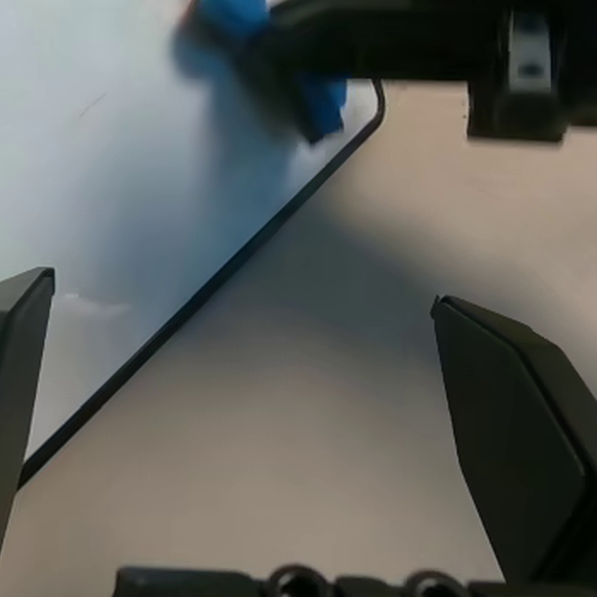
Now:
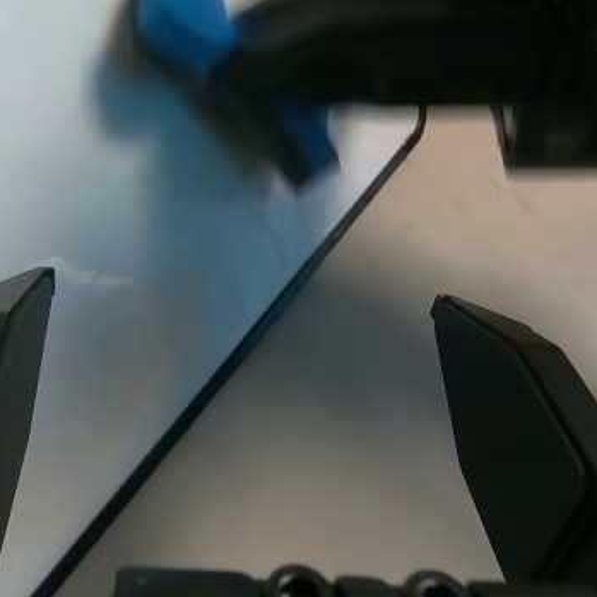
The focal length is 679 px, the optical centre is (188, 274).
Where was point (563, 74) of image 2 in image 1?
moved
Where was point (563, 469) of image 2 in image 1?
on the gripper
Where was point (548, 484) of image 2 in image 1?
on the gripper
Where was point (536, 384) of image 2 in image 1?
on the gripper
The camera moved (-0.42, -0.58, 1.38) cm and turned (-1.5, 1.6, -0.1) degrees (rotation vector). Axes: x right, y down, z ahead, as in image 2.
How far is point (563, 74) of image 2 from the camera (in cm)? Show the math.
In image 1: it moved, so can't triangulate
Estimated depth: about 15.6 cm
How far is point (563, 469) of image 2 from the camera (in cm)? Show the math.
In image 1: it moves with the camera, so can't triangulate
Estimated depth: about 8.3 cm
